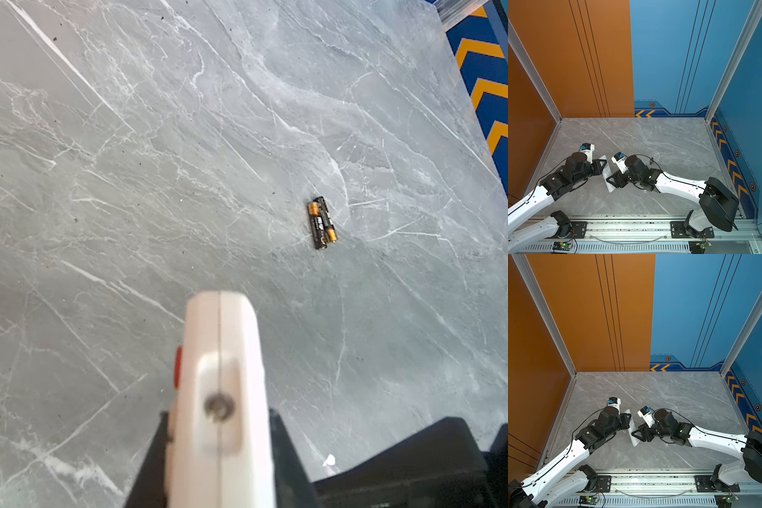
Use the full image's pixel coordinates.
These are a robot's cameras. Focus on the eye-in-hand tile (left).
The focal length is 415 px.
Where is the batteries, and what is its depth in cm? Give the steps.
Position in the image: (321, 223)
Edge pixels: (312, 199), (327, 246)
Size in pixels = √((327 - 312)² + (246 - 199)²) = 49 px
Physical size ≈ 4.5 cm
Distance from the camera = focal length × physical size / size in pixels = 415 × 4.5 / 49 = 38.1 cm
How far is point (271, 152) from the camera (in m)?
0.411
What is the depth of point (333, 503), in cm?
14.4
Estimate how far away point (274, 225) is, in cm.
38.2
